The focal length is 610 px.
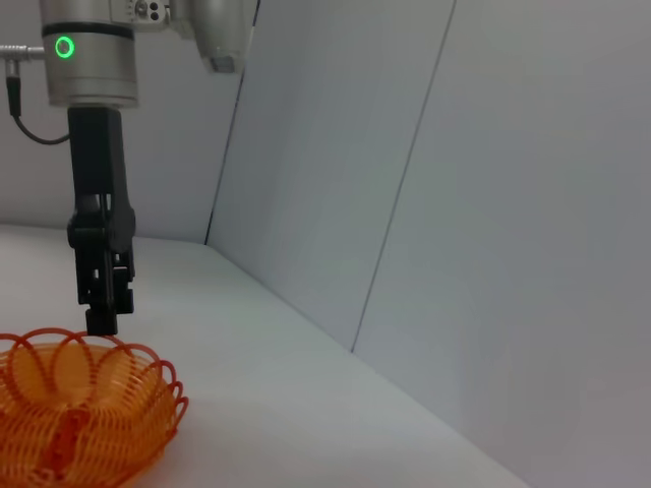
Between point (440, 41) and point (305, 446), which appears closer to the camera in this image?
point (305, 446)

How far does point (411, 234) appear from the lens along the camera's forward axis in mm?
606

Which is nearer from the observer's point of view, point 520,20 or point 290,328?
point 520,20

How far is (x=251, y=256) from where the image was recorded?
85.2 centimetres

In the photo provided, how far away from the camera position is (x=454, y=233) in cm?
56.2

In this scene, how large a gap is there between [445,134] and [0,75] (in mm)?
535

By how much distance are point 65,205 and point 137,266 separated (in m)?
0.152

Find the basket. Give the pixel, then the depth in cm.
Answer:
[86,417], 38.8 cm

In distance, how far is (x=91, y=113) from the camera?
15.43 inches

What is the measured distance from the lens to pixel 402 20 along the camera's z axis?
0.628 metres

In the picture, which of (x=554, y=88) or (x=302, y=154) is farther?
(x=302, y=154)

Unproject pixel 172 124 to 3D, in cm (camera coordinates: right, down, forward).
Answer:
(-22.2, -16.9, 86.2)

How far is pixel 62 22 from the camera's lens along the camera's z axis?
377 mm

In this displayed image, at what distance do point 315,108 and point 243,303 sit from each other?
0.250 metres

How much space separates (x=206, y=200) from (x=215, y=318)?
310mm

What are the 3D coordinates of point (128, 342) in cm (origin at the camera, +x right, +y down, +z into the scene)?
(-18.3, 8.7, 55.8)

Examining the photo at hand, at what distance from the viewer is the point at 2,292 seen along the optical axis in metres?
0.591

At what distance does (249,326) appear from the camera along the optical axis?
0.670 m
